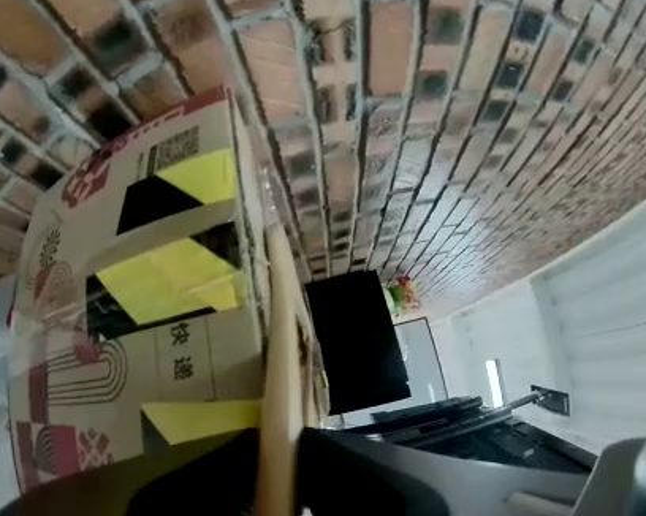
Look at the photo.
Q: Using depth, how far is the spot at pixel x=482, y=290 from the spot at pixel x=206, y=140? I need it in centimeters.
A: Just about 216.0cm.
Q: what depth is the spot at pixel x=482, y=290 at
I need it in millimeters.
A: About 1809mm from the camera.
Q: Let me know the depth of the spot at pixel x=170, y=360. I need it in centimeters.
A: 10.1cm from the camera.
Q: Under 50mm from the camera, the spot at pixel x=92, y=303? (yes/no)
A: No.
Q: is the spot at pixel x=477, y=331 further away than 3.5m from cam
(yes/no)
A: No.
